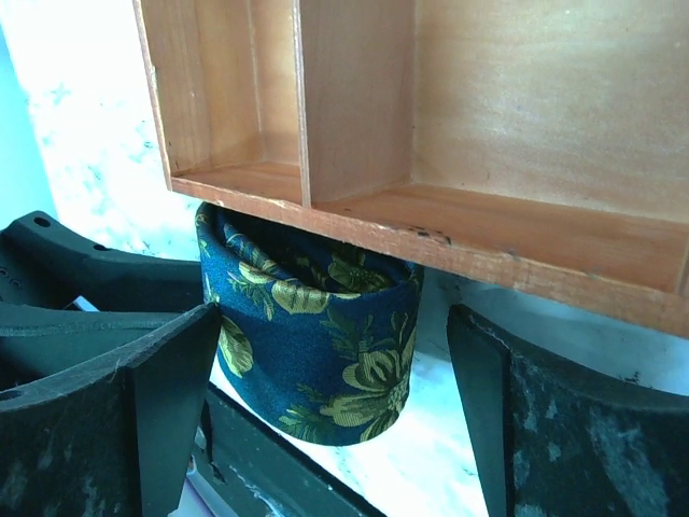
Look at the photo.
Q1. Who's closer to the camera, the surface at (46, 385) or the surface at (644, 350)? Answer in a sentence.
A1. Of the surface at (46, 385) and the surface at (644, 350), the lower depth value goes to the surface at (46, 385).

Q2. Say the depth of the surface at (23, 382). Answer in a sentence.
A2. The picture puts the surface at (23, 382) at a depth of 174 mm.

Q3. How far does the surface at (153, 439) sit from the surface at (239, 449)? Answer in a sentence.
A3. As the crow flies, the surface at (239, 449) to the surface at (153, 439) is 259 mm.

Q4. please estimate depth for the surface at (321, 433)
Answer in a sentence.
A4. The surface at (321, 433) sits 135 mm from the camera.

